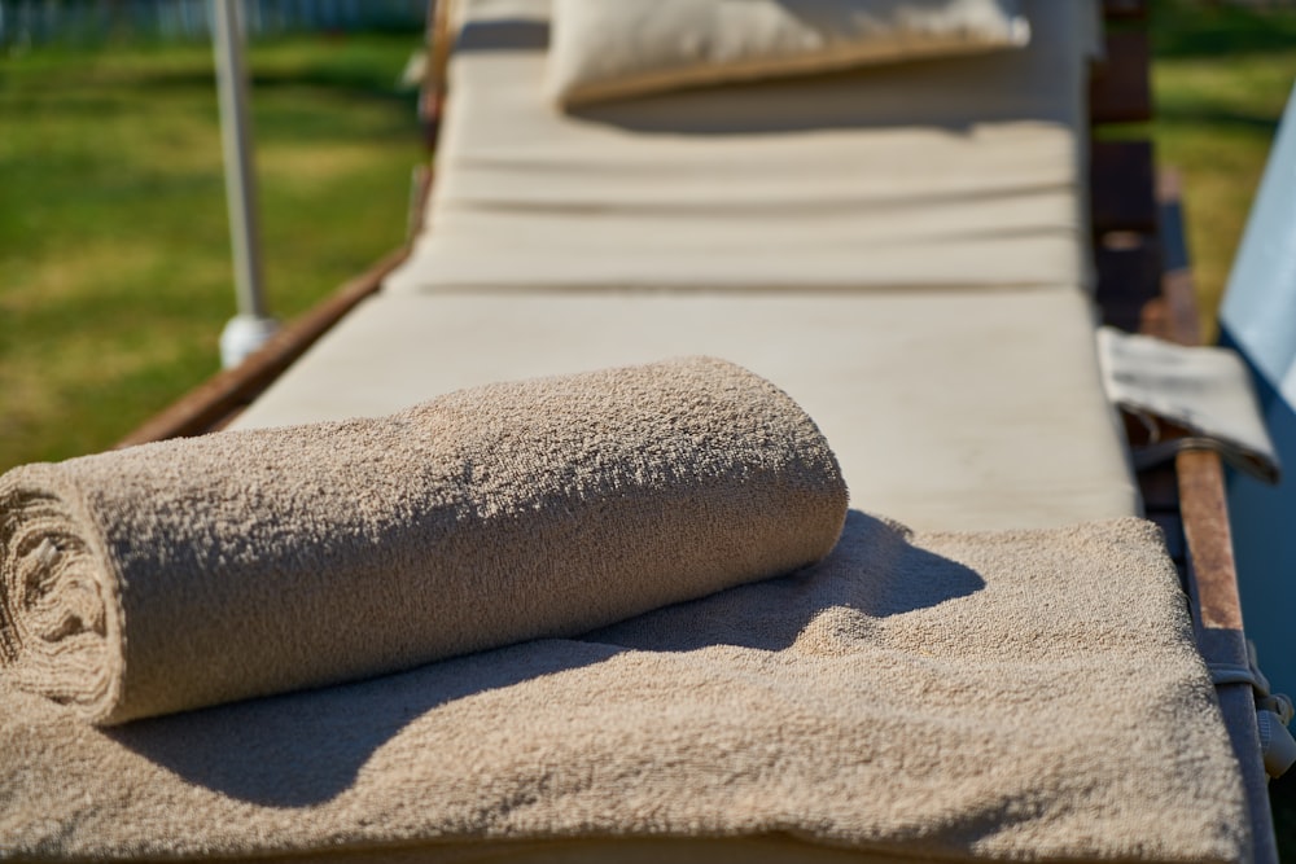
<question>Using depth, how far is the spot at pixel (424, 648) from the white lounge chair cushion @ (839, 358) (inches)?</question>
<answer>approx. 23.6 inches</answer>
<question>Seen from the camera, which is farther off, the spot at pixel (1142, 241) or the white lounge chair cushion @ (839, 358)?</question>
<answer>the spot at pixel (1142, 241)</answer>
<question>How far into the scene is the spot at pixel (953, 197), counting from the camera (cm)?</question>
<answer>approx. 211.8 centimetres</answer>
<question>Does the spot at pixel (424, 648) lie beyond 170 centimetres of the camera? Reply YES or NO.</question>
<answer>NO</answer>
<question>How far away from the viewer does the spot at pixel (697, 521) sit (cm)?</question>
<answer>approx. 131.8 centimetres</answer>
